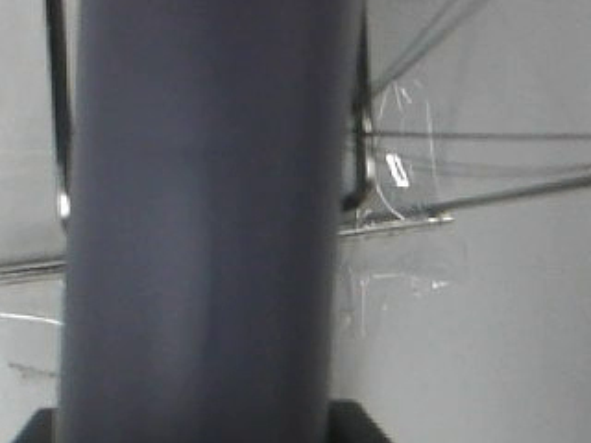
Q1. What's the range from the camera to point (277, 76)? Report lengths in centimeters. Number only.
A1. 9.5

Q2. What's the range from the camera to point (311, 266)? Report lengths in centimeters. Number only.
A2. 9.7

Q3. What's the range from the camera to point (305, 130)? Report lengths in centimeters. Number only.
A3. 9.6

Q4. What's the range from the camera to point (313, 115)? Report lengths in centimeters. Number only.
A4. 9.7

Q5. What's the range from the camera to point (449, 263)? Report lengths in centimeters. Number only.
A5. 22.9

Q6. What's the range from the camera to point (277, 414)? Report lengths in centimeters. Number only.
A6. 9.4

